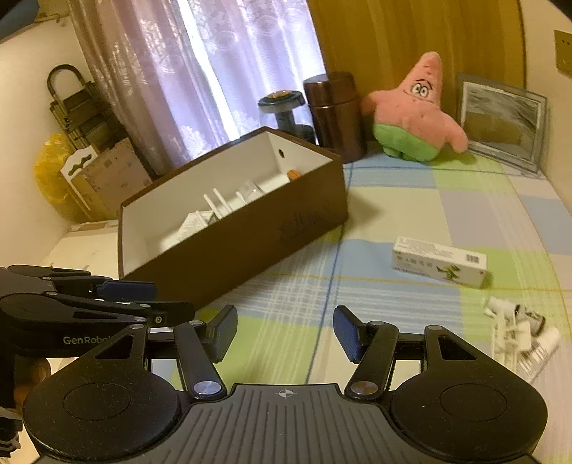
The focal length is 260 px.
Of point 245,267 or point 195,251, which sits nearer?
point 195,251

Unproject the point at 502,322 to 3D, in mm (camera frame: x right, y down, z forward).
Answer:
(222, 77, 197)

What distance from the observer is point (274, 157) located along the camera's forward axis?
0.565 metres

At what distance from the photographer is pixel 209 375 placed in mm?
62

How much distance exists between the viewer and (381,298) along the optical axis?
312 millimetres

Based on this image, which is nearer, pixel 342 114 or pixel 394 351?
pixel 394 351

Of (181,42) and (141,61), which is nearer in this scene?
(181,42)

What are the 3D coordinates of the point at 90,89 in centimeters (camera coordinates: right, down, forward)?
(-160.7, -130.3, 149.0)

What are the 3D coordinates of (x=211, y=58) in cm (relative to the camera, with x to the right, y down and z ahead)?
(-43.5, -111.8, 125.8)

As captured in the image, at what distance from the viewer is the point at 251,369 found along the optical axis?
291mm

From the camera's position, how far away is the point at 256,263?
0.382 m

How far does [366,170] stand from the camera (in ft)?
1.707

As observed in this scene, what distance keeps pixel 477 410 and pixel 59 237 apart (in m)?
2.273

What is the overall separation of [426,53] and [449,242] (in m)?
0.390

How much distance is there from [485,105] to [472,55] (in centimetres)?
12.2

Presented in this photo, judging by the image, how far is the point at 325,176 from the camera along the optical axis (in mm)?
359

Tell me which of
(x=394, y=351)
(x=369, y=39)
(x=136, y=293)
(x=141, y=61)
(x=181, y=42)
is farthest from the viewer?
(x=141, y=61)

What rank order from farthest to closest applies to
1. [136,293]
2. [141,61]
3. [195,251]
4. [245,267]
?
[141,61] > [245,267] > [195,251] > [136,293]

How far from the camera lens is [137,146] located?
1894mm

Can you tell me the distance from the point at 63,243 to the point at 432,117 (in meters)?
2.159

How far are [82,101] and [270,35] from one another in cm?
157.9

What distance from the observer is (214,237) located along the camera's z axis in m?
0.322

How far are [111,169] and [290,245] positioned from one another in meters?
1.514
